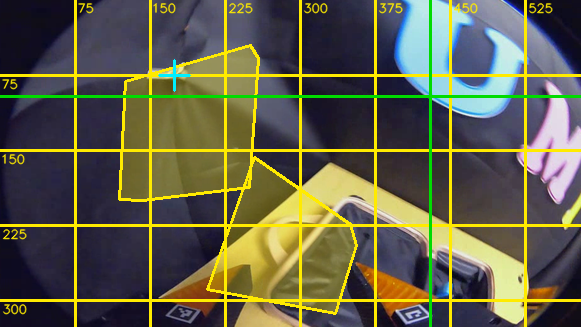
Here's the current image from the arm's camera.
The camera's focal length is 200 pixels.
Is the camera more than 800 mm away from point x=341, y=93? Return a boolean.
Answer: False
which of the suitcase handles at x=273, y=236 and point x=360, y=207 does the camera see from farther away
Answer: Point x=360, y=207
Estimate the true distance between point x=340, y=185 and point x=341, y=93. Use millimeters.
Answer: 295 mm
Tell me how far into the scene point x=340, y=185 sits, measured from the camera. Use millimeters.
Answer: 575 mm
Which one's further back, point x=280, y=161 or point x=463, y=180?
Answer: Point x=280, y=161
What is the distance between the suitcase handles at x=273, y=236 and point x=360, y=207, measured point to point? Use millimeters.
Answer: 205 mm
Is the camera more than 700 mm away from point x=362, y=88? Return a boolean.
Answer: False
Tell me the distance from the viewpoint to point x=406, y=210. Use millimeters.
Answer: 535 mm
